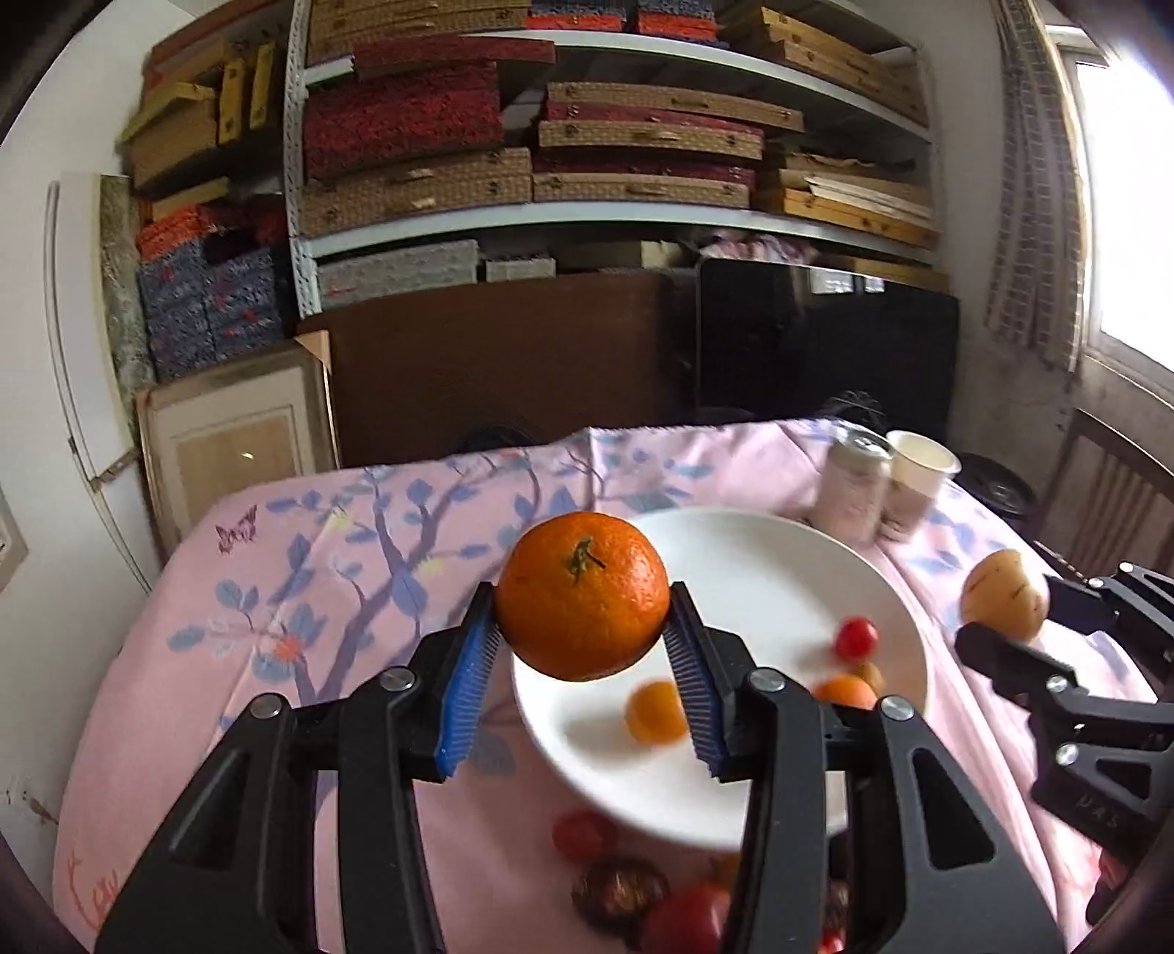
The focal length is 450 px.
> Is the large orange at (580, 601)'s width under 0.023 meters?
1: Yes
2: No
2: No
> Which of the white plate and the orange fruit at (654, 713) is at the greater distance from the camera?
1: the orange fruit
2: the white plate
2: the white plate
> For the log: distance between the white plate at (772, 581) and the can at (853, 481)?
1: 0.024 meters
2: 0.108 meters
3: 0.051 meters
4: 0.231 meters
2: 0.108 meters
